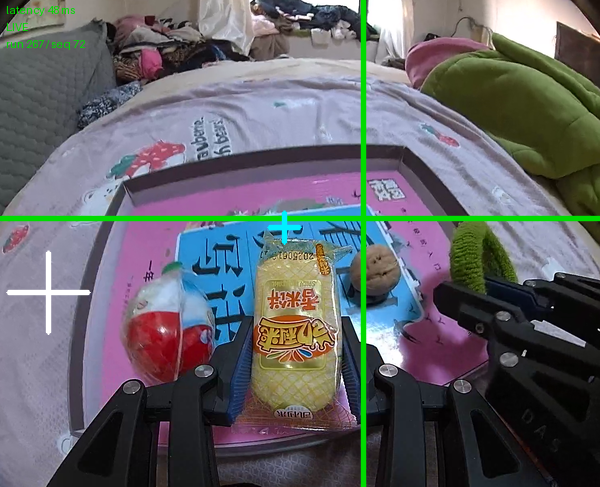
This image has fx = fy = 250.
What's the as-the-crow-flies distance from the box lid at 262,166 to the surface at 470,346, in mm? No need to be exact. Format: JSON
{"answer_mm": 230}
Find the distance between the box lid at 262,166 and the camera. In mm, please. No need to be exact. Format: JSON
{"answer_mm": 229}
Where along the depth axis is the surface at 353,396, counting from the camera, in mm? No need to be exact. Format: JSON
{"answer_mm": 73}
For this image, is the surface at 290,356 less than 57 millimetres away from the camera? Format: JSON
{"answer": false}
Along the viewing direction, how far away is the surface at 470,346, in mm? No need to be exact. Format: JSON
{"answer_mm": 130}
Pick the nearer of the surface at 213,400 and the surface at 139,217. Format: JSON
{"answer": "surface at 213,400"}
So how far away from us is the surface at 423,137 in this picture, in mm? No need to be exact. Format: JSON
{"answer_mm": 319}
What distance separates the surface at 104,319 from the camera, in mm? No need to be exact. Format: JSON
{"answer_mm": 133}
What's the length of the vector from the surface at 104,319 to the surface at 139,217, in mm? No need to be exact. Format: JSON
{"answer_mm": 104}
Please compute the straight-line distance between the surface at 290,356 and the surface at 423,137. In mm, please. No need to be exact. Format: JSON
{"answer_mm": 359}
